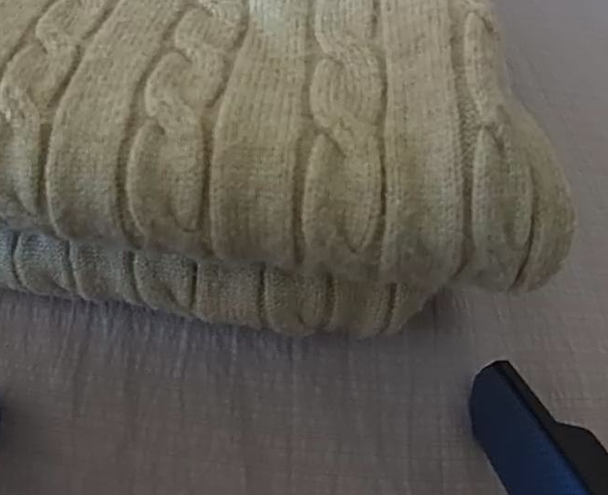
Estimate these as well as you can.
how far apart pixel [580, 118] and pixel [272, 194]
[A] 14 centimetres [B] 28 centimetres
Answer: A
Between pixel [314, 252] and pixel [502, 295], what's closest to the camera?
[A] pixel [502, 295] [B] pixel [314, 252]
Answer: B
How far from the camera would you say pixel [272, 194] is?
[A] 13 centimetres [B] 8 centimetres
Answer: B
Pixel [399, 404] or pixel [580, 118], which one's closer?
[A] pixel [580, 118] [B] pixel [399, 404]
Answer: B
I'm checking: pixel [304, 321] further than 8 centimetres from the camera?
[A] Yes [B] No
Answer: A
